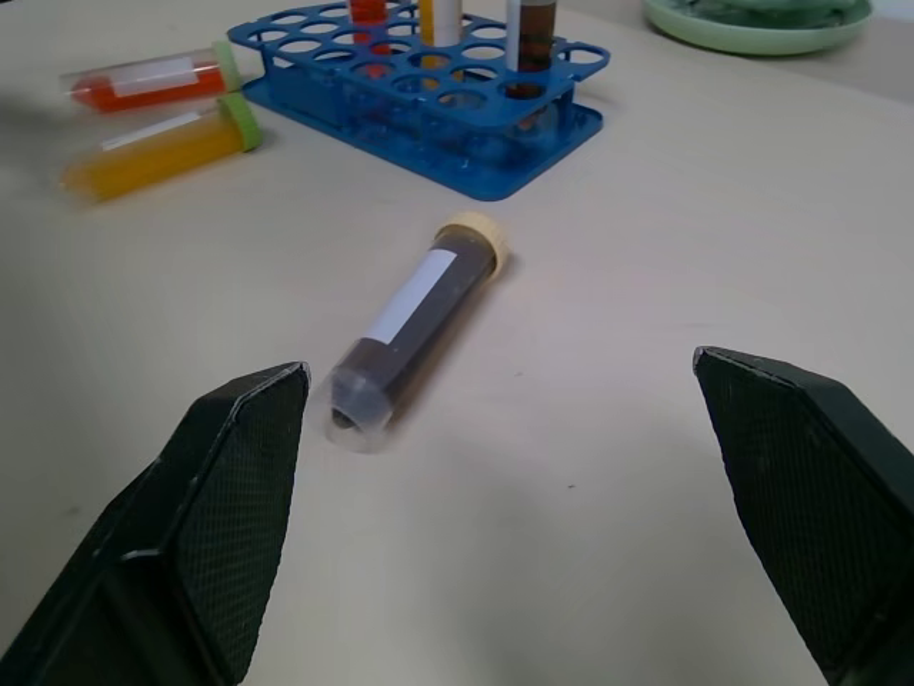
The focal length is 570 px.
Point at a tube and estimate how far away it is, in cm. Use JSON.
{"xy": [369, 386], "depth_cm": 19.1}
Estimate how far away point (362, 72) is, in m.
0.347
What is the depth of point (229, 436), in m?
0.069
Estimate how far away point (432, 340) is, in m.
0.211
